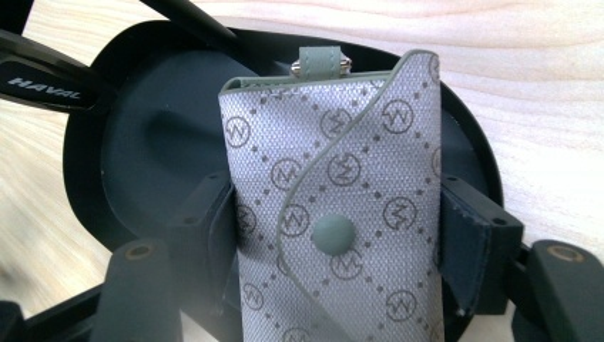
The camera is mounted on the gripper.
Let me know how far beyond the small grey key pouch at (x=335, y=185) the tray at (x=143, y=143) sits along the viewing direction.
around 16.1 cm
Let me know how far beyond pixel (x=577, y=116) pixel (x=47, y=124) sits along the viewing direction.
around 19.2 cm
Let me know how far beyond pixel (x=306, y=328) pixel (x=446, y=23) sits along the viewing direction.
around 6.5 cm
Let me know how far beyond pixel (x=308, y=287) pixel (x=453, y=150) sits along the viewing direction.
around 5.5 cm
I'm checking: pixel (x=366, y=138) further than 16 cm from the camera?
no
